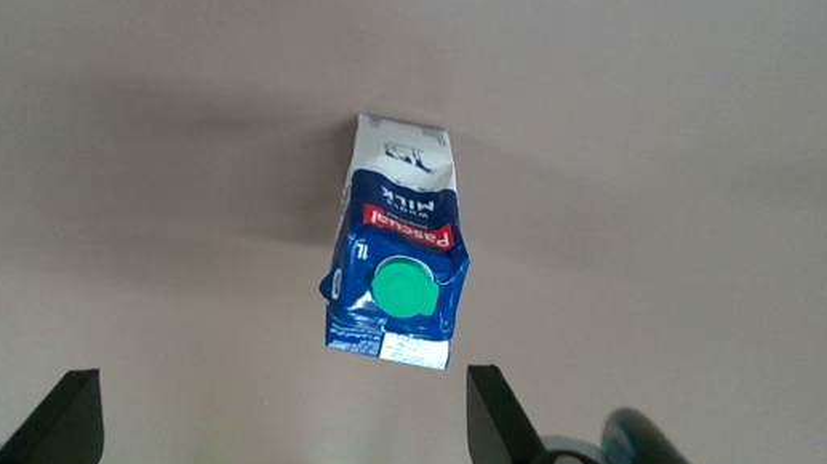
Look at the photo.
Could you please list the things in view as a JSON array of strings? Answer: ["milk carton", "gripper fingers", "plain light surface"]
30 mm wide hole, the milk located at [395, 252] pass or not
(Y/N) Answer: N
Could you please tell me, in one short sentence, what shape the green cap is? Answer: The green cap is roughly round, with a small tab at its edge.
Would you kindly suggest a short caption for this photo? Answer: Milk carton below a robot gripper
